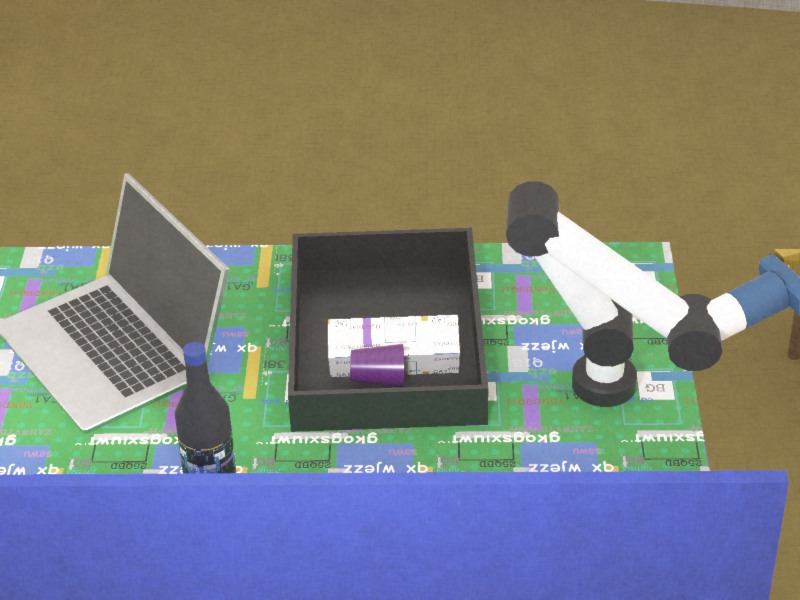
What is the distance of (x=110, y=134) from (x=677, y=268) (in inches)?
59.13

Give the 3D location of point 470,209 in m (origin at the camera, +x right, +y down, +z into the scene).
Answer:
(0.170, -0.218, 4.190)

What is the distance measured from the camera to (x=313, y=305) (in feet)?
9.437

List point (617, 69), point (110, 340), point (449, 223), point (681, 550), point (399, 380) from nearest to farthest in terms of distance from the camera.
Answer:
point (681, 550) < point (399, 380) < point (110, 340) < point (449, 223) < point (617, 69)

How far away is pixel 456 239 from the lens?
291.6cm

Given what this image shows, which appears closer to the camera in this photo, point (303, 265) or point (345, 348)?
point (345, 348)

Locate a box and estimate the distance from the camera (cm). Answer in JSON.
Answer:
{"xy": [415, 334], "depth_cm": 270.0}

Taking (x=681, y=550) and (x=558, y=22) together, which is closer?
(x=681, y=550)

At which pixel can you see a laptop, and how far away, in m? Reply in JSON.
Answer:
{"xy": [125, 318], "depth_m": 2.846}

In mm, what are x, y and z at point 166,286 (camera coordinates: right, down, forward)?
(-374, -22, 2785)

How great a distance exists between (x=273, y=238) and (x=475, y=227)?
47.9 cm

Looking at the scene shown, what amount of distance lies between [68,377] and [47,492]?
69.2 centimetres

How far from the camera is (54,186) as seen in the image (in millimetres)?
4298

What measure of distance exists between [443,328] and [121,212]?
58.3cm

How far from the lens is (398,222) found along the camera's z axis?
415.5 cm

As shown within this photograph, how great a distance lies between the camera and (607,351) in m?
2.611

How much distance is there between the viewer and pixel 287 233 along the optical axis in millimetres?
4130

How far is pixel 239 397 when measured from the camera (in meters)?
2.711

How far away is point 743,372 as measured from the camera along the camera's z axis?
146.36 inches
